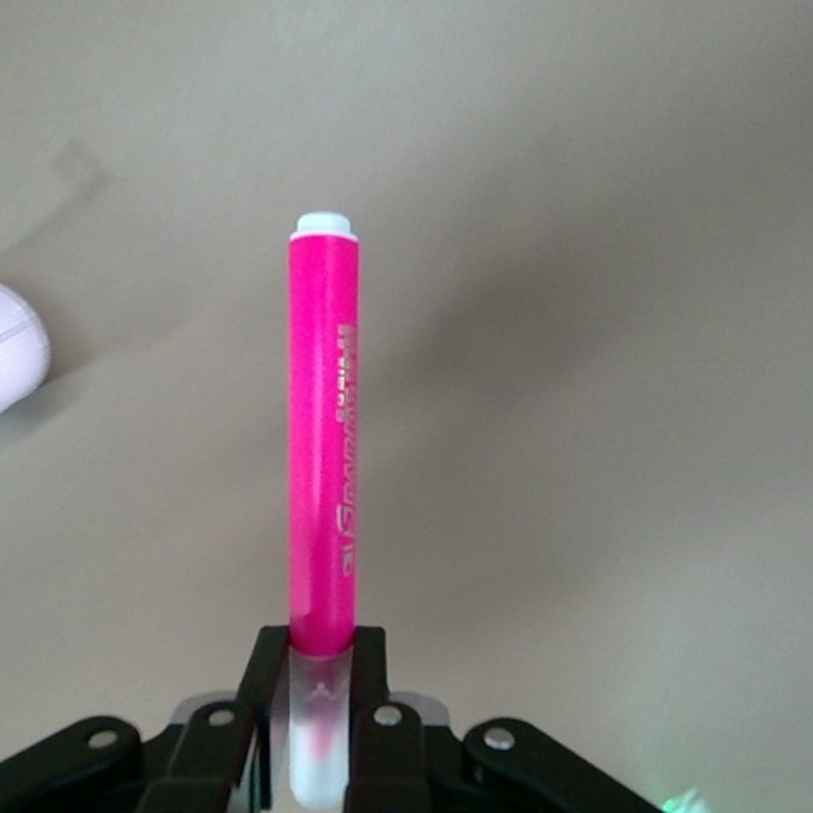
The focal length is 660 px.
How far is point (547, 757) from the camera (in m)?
0.105
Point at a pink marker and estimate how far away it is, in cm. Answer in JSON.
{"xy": [324, 247], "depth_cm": 13.5}
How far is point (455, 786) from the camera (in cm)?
10.7
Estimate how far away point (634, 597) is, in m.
0.462
